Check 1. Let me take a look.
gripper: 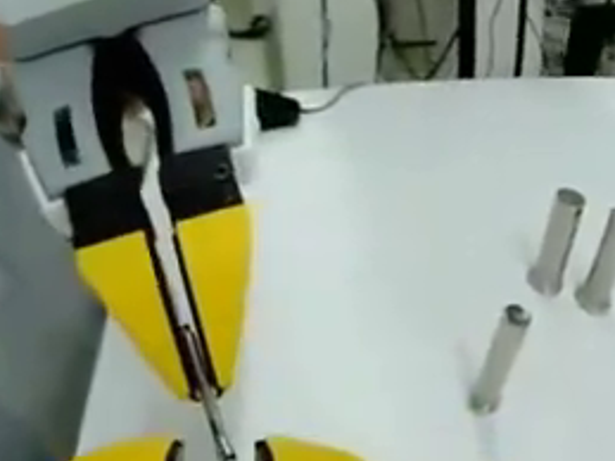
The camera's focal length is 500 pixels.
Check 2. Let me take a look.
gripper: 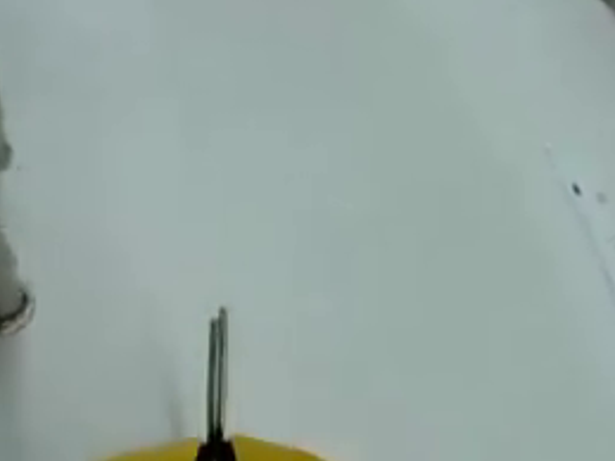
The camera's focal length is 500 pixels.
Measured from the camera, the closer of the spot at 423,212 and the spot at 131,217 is the spot at 131,217.
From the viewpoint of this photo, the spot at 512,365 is 243 millimeters away.
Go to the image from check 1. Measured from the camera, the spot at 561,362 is 250 millimeters away.
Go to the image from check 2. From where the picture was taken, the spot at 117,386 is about 167 millimeters away.
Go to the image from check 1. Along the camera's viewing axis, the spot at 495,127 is 480 millimeters out.
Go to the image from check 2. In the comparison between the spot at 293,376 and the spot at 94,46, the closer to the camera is the spot at 293,376.
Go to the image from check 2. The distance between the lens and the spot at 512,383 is 237 millimeters.
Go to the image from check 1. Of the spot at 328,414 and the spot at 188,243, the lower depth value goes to the spot at 188,243.
